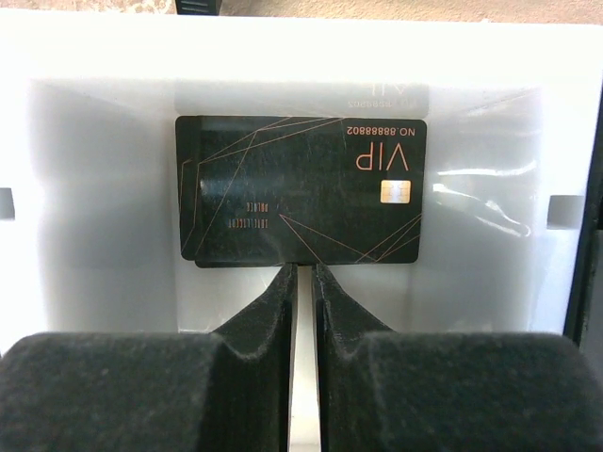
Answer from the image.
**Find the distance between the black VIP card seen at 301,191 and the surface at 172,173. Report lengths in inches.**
Approximately 2.0 in

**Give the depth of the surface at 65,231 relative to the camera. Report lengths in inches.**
Approximately 3.7 in

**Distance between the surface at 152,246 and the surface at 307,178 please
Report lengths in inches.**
Approximately 2.5 in

